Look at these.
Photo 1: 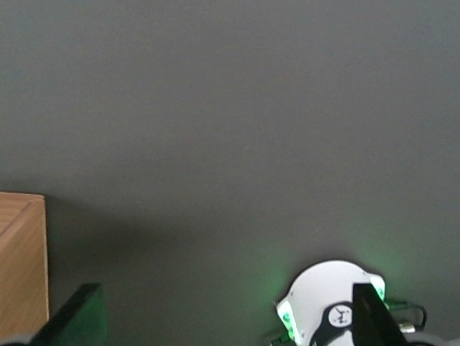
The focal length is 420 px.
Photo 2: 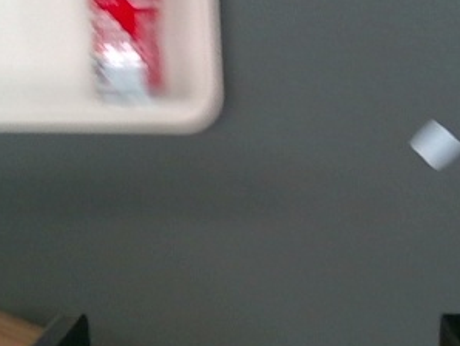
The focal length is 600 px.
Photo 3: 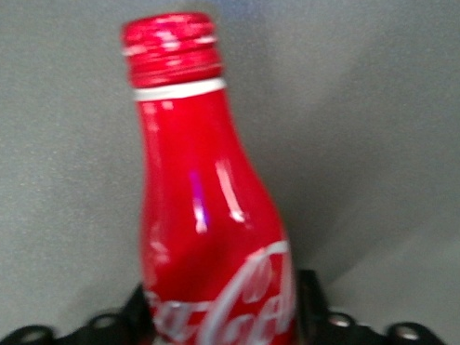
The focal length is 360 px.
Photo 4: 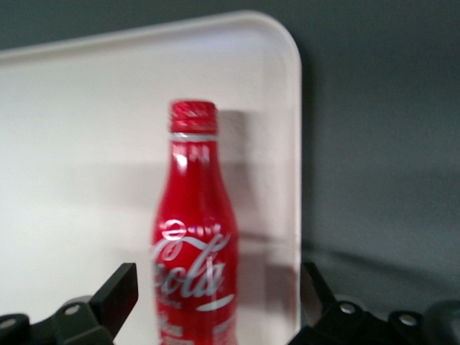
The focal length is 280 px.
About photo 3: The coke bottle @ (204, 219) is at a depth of 103 mm.
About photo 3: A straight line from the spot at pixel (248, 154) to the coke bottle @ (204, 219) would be 43 mm long.
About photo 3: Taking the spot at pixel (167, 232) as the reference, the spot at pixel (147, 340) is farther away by 20 mm.
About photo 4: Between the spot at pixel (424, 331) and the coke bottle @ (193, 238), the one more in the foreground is the spot at pixel (424, 331).
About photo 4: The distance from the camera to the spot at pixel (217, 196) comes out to 155 mm.
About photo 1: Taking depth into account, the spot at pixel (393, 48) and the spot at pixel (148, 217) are 438 mm apart.
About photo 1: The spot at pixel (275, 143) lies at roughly 621 mm from the camera.
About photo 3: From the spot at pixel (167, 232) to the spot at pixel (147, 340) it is 47 mm.
